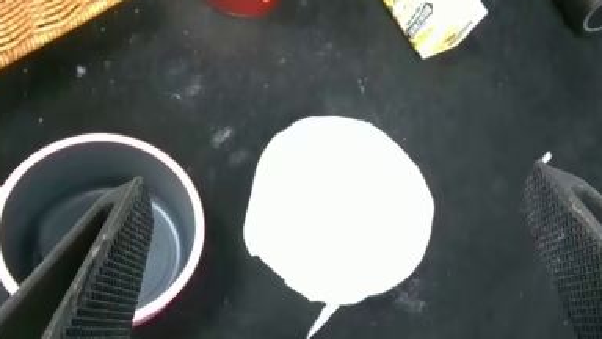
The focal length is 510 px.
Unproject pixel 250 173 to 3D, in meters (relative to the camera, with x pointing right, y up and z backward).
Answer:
(-0.031, -0.003, -0.303)

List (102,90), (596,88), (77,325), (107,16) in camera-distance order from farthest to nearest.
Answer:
(596,88)
(107,16)
(102,90)
(77,325)

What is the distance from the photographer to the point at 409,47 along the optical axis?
38.0 centimetres

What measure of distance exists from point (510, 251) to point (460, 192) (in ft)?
0.167

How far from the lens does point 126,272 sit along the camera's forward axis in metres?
0.101

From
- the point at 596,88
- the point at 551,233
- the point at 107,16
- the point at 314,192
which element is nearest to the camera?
the point at 551,233

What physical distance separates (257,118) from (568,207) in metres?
0.236

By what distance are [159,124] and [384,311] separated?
0.562 ft

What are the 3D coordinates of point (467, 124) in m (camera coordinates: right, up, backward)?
(0.119, 0.031, -0.366)

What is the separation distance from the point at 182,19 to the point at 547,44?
294 mm

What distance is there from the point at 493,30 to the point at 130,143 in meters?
0.309

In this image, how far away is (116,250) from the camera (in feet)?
0.315

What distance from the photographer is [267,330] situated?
0.267 meters

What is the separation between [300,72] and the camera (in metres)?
0.342

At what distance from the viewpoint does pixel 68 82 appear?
11.55 inches

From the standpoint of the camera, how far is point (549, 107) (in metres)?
0.397

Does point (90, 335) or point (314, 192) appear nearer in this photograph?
point (90, 335)

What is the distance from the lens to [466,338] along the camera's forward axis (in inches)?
11.74

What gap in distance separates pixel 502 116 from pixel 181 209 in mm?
251

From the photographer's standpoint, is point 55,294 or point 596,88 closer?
point 55,294

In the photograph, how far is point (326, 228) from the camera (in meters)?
0.266

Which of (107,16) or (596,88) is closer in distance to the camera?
(107,16)

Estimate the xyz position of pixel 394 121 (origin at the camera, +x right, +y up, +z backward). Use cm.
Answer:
(6.3, 3.2, -34.9)
